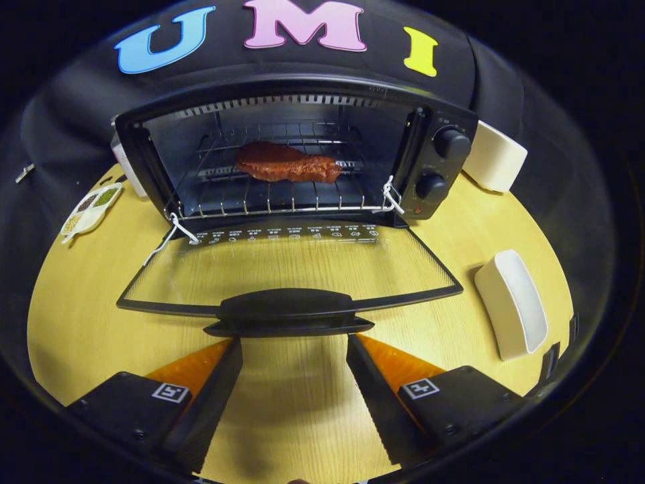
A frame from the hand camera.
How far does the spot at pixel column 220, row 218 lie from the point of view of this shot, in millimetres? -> 240 mm
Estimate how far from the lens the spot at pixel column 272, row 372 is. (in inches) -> 6.0 in
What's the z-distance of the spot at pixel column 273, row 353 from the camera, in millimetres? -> 164 mm
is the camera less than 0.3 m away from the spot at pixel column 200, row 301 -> yes
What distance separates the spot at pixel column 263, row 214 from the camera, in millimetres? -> 250 mm
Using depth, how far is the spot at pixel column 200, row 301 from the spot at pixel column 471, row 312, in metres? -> 0.298 m
